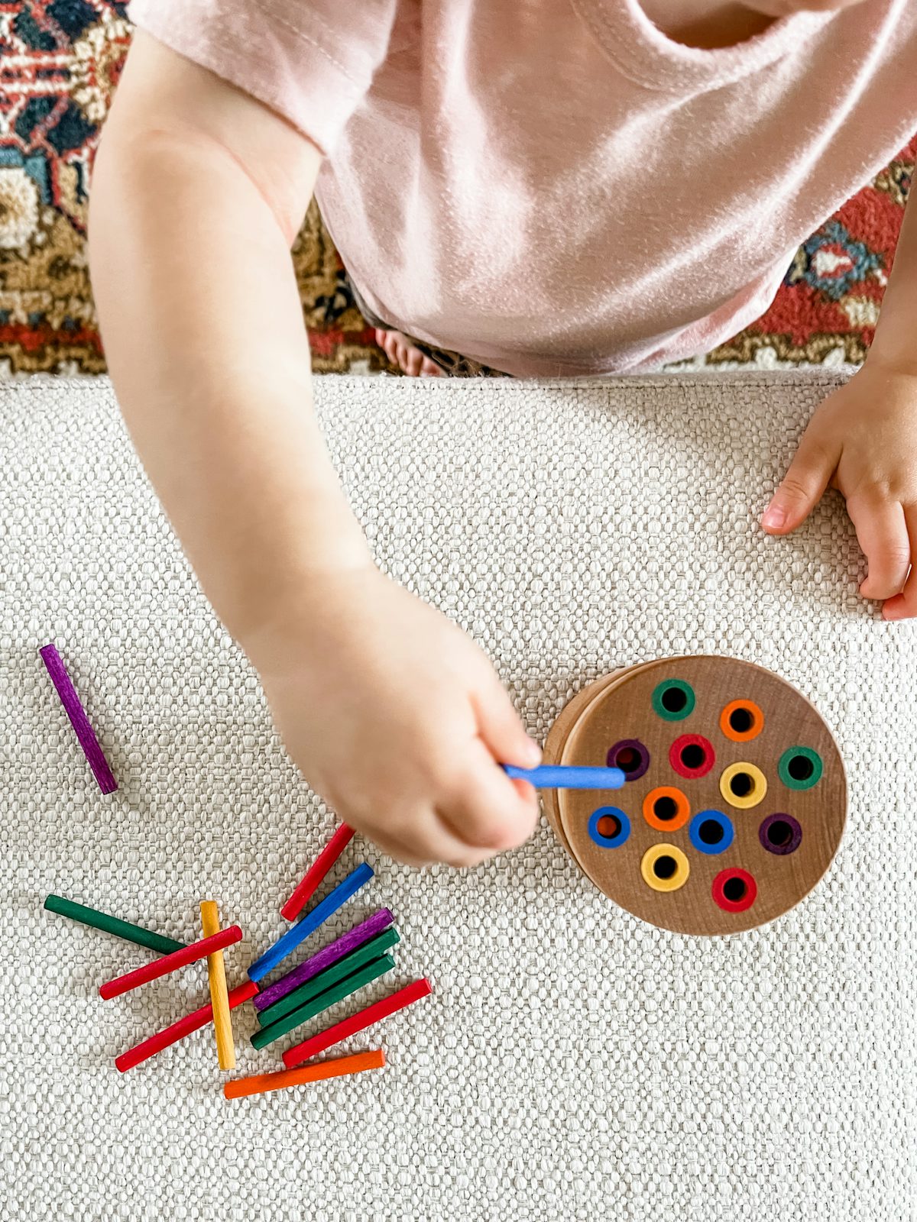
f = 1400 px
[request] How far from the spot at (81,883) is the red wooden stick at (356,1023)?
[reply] ~10.3cm
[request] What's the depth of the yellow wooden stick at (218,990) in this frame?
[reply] ~45.1cm
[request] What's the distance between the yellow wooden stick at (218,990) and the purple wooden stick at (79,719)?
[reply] ~10.1cm
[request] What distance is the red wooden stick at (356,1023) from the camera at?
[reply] ~45.8cm
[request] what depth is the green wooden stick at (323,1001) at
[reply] ~45.8cm
